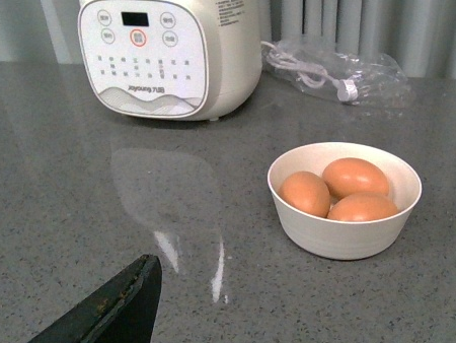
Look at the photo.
(1) From fingertips to the white bowl @ (x=346, y=221), what's the distance in cm? A rough figure will do.
Solution: Roughly 17 cm.
